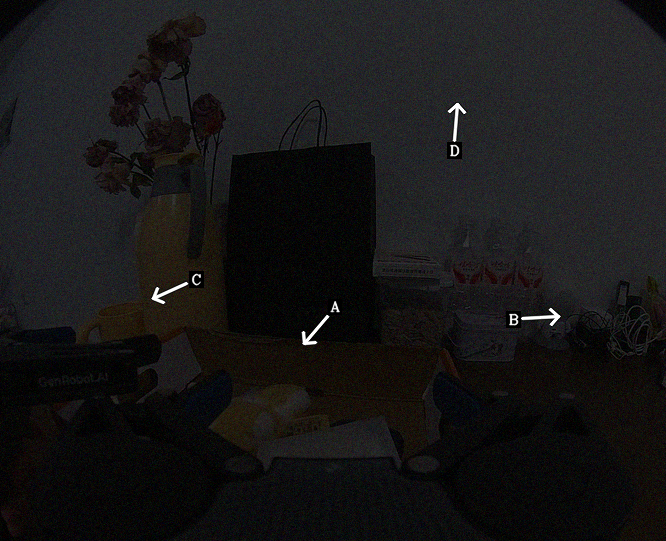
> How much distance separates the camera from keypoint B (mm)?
471 millimetres
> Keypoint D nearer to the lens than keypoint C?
no
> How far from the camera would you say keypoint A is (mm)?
345 millimetres
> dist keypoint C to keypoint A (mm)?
236 millimetres
